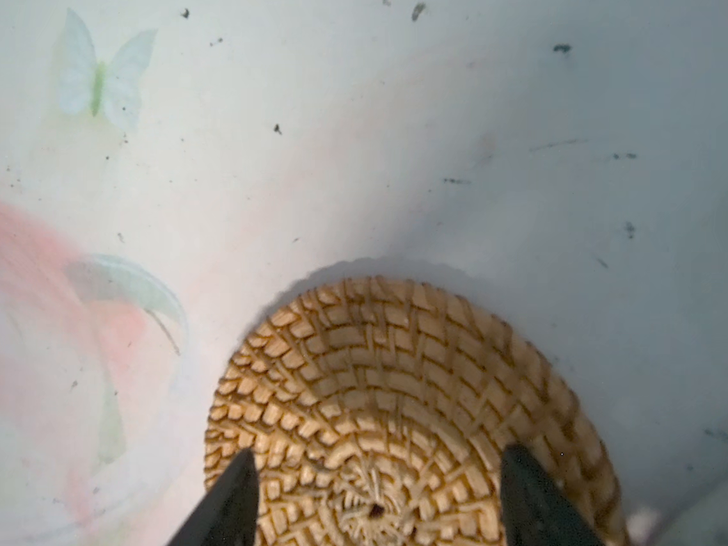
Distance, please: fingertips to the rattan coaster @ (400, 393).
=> About 1.6cm straight-line.
